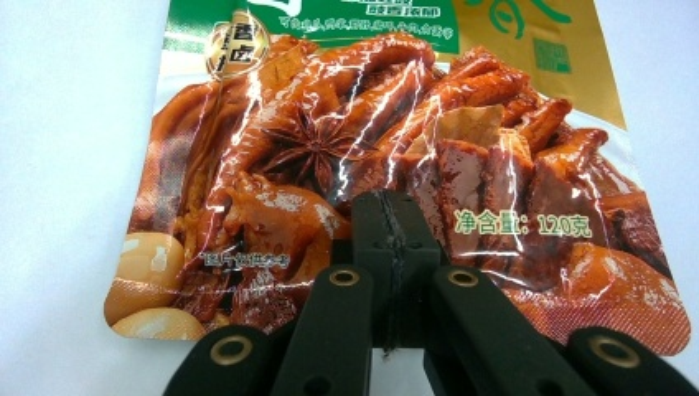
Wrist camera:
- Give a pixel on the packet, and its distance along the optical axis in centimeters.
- (370, 124), 11.8 centimeters
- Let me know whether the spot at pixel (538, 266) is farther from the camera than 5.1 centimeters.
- Yes.
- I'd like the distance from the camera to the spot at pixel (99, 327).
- 11.1 centimeters.
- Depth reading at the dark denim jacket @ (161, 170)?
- Not in this picture.
